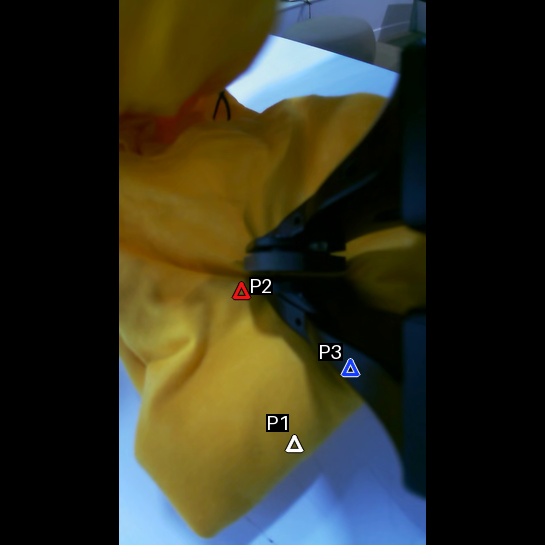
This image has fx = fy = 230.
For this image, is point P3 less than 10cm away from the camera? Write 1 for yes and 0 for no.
1
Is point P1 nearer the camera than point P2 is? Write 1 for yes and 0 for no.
1
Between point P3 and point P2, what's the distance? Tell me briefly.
The 3D distance between point P3 and point P2 comes to 6.7cm.
